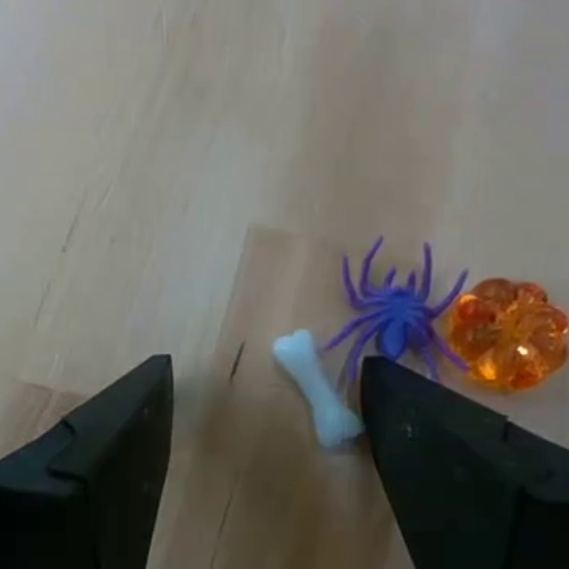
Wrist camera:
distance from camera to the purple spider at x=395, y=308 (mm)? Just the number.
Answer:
113
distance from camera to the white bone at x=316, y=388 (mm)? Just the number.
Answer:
109
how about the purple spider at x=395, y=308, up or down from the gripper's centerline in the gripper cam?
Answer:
up
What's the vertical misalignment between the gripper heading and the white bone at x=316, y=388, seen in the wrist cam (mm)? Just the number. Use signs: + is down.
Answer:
2
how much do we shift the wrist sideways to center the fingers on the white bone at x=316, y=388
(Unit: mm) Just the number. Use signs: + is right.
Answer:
10
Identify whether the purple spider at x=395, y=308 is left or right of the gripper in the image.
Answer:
right
